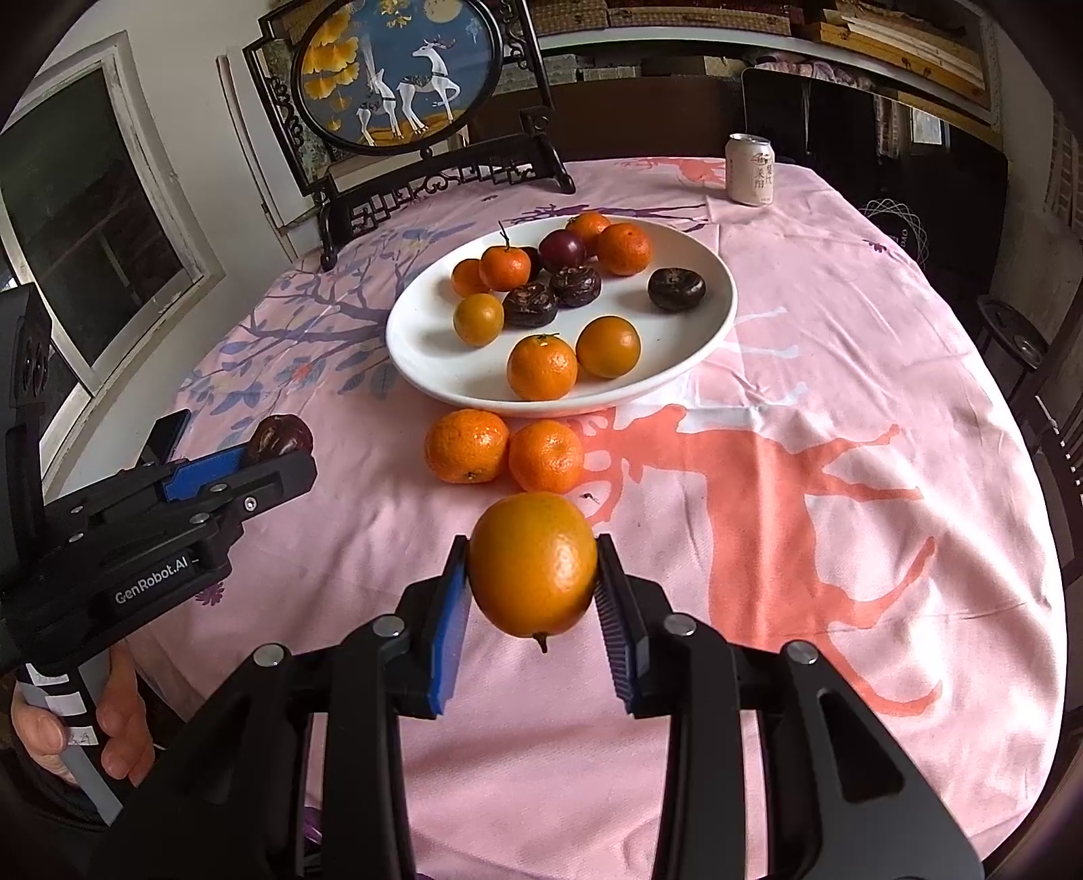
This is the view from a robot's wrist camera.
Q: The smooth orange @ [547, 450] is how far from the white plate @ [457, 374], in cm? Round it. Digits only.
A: 11
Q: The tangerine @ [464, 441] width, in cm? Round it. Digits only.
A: 4
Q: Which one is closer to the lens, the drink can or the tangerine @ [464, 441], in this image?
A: tangerine
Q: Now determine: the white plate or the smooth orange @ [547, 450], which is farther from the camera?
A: white plate
